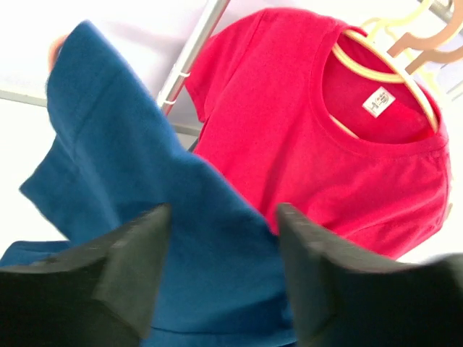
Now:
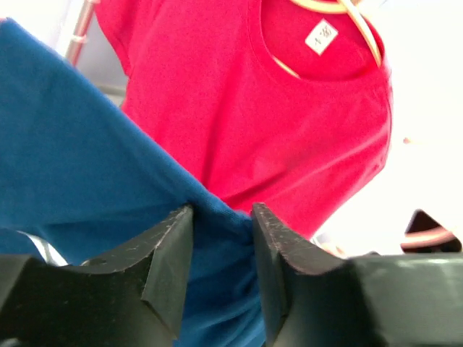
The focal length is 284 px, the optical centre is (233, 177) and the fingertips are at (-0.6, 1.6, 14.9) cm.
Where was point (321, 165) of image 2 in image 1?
[374, 219]
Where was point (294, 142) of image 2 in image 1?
[347, 194]
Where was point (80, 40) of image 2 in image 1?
[171, 104]
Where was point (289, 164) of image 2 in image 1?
[342, 214]
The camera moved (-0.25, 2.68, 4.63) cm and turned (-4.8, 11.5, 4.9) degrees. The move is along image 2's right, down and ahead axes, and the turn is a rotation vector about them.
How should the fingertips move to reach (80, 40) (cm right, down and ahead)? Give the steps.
Match in image 1: (171, 104)
Lens distortion: small
With the camera's turn undone = (171, 104) rotated by (4.8, -11.5, -4.9) degrees = (97, 80)
Parallax in y = 80 - 40 = 40 px
Pixels from centre = 80 - 177 = -97 px
Depth = (focal length * move down - pixels from centre * move ahead) / parallax = (284 * 2.68 - (-97) * 4.63) / 40 = (761.12 - (-449.11)) / 40 = 1210.23 / 40 = 30.3 cm
Right of the camera ≈ -16.6 cm
Down from the camera ≈ -14.8 cm
From the fingertips = (right, down, depth) - fingertips = (-16.6, -14.8, 30.3) - (-0.6, 1.6, 14.9) = (-16.0, -16.4, 15.4) cm
Between the fingers? no
